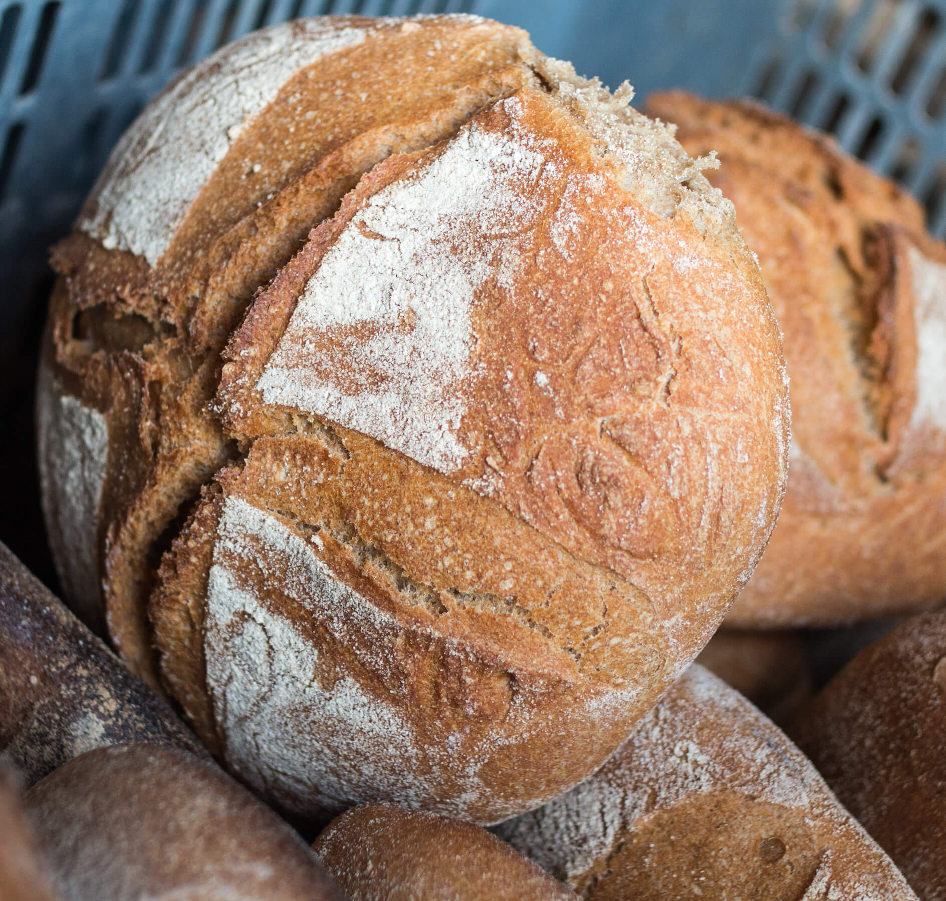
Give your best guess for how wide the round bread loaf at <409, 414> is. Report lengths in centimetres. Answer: 21.0 centimetres
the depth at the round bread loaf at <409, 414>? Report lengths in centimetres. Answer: 36.3 centimetres
